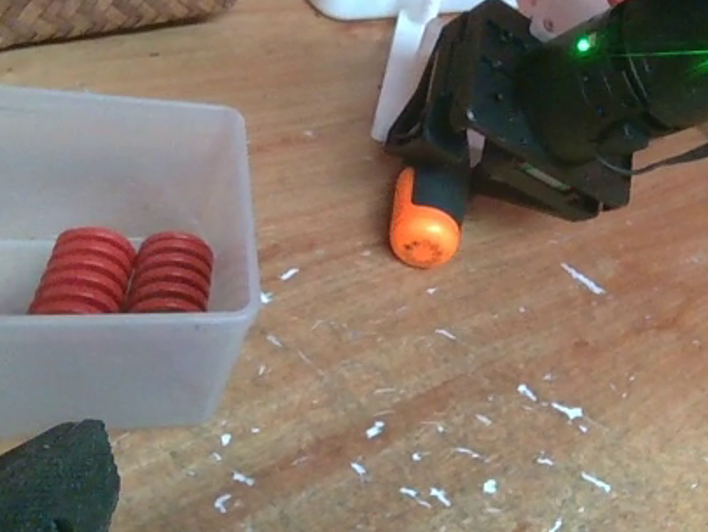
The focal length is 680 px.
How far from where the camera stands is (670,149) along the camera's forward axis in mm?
482

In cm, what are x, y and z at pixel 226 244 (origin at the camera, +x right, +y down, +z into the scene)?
(-4.7, -0.8, 26.0)

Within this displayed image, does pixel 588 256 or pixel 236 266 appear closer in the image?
pixel 236 266

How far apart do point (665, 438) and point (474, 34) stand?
0.199 meters

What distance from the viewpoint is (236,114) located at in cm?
27.2

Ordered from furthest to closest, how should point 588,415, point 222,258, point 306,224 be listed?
point 306,224
point 588,415
point 222,258

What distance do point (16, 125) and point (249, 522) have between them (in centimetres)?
16.6

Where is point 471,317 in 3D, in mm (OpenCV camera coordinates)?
(56, 24, 324)

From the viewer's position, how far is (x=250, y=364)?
282 mm

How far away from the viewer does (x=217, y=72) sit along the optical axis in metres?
0.419

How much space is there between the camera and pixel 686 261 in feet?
1.283

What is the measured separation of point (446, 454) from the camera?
0.271m

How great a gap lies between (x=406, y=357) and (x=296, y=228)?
0.287 feet

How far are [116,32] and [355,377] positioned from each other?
0.273m

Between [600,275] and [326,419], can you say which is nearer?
[326,419]

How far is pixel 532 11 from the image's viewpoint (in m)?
0.322

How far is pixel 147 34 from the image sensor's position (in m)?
0.430
